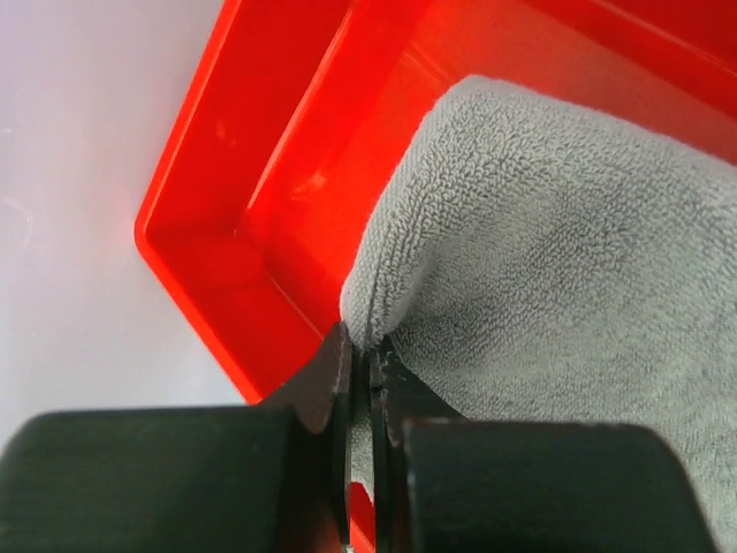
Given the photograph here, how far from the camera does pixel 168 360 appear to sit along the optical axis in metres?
0.36

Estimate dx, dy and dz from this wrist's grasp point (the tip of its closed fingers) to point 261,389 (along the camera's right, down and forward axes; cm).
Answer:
(-6.1, 4.5, 11.3)

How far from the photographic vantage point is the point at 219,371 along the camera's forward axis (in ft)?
1.33

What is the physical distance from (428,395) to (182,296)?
9.49 inches

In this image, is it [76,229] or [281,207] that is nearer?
[76,229]

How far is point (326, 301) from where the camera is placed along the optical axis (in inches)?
12.63

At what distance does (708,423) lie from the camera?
5.18 inches

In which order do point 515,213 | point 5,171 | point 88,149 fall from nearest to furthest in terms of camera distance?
point 515,213 < point 5,171 < point 88,149

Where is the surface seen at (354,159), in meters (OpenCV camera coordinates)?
(-0.011, -0.080, 0.296)

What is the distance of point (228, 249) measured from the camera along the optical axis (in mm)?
336

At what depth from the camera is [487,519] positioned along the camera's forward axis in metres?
0.03

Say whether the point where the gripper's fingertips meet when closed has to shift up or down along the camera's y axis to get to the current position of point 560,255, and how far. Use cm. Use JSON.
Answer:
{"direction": "up", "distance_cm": 2.7}

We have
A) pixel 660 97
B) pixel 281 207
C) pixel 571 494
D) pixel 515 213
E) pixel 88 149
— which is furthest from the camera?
pixel 281 207

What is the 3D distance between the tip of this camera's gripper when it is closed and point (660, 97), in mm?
181

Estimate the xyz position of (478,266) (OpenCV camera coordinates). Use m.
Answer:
(0.032, -0.004, 0.134)

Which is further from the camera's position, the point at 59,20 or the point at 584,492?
the point at 59,20

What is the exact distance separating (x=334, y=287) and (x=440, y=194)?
204 millimetres

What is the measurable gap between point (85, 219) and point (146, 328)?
0.09 metres

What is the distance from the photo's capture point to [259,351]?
28.3 cm

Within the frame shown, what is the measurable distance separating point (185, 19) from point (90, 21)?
2.55 inches

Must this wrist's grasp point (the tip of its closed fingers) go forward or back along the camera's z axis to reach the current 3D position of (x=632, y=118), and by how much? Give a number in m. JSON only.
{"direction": "forward", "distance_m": 0.063}

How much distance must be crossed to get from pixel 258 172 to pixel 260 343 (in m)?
0.12

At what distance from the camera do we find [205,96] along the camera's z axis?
0.26m

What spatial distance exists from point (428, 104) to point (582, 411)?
0.19 meters

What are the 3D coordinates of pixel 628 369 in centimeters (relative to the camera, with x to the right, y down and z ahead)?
(7.9, 2.7, 13.7)

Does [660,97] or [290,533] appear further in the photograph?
[660,97]

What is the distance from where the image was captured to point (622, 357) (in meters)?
0.14
